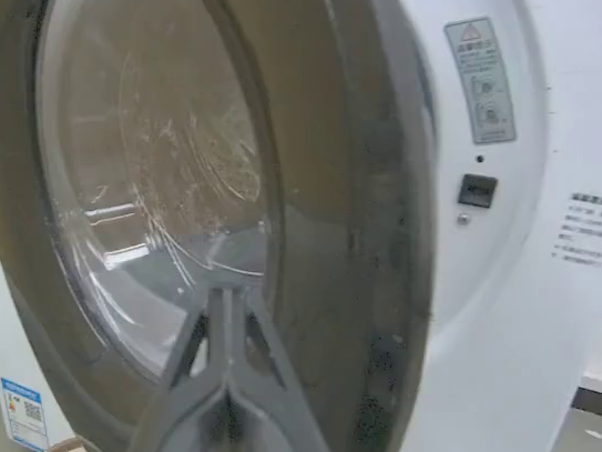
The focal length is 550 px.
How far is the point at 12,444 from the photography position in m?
0.721

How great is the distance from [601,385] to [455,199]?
687 millimetres

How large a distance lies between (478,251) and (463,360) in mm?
86

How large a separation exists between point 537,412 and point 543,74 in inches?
9.59

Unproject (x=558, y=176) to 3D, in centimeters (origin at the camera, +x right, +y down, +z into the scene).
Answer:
(16.0, -3.0, 37.3)

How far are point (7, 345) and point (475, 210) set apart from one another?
54.9 cm

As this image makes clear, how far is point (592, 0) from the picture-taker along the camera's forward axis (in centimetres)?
34.0

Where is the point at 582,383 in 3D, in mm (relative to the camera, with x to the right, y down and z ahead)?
(454, 257, 930)

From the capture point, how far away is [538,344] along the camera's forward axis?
1.347ft

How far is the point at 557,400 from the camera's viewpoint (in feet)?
1.380

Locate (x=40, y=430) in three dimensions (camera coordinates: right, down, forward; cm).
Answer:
(-33.9, 26.7, 65.0)

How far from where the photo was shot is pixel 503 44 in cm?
37.5

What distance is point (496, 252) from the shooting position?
415 mm

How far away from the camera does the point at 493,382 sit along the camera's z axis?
1.413 ft

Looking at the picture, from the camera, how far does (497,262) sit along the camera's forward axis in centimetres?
41.5

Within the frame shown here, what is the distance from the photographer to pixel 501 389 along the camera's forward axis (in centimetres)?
43.1
